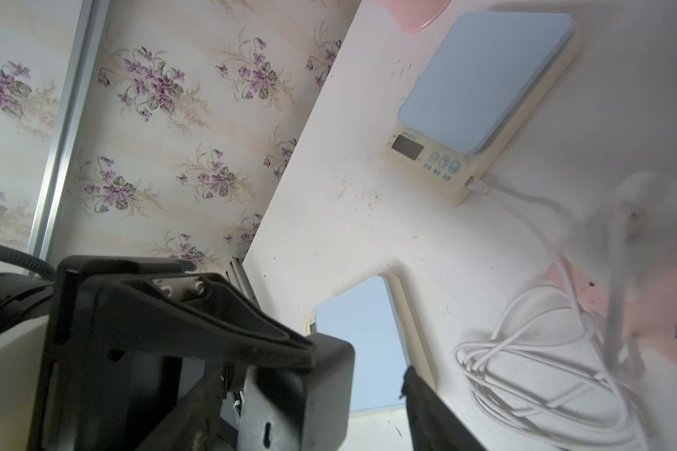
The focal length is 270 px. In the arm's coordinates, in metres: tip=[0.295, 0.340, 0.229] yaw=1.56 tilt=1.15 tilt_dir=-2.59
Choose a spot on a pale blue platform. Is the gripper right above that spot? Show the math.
Pale blue platform: pixel (497, 48)
Where the gripper would land: (309, 390)
Error right in the image ≈ 0.072 m
Error up in the image ≈ 0.278 m
Image right, in the arm's axes = (cos(yaw), sin(yaw)) = (cos(1.56), sin(1.56)) = (0.011, 1.000)
Image up, in the arm's axes = (-sin(yaw), cos(yaw)) = (-1.000, 0.011)
Move = error right * image right + error up * image up = 0.072 * (0.011, 1.000) + 0.278 * (-1.000, 0.011) = (-0.277, 0.075) m
Goal = tip + move = (0.295, 0.340) + (-0.277, 0.075) = (0.018, 0.415) m
Length of the move = sqrt((-0.277)^2 + 0.075^2) = 0.287 m
Lined up (within 0.02 m)? 0.287 >= 0.02, so no
